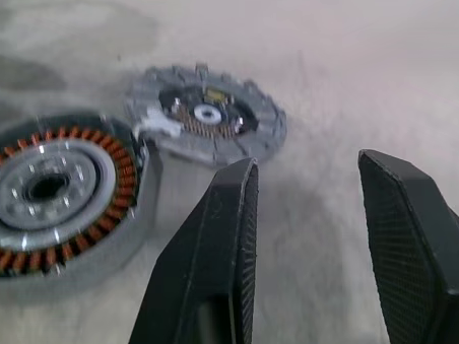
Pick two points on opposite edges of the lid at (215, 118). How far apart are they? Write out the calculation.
Actual size ~ 8.0 cm
Endpoints: (131, 89), (282, 141)
Apparent size = sqrt((282 - 131)**2 + (141 - 89)**2) = 160 px
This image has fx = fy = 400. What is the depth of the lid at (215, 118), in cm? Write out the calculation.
Distance from the camera = focal length * actual size / apparent size = 400 * 8.0 / 160 = 20.0 cm
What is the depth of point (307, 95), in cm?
24.4
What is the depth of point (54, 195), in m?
0.157
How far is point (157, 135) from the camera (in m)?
0.179
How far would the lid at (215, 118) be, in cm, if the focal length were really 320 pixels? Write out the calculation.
Distance from the camera = focal length * actual size / apparent size = 320 * 8.0 / 160 = 16.0 cm
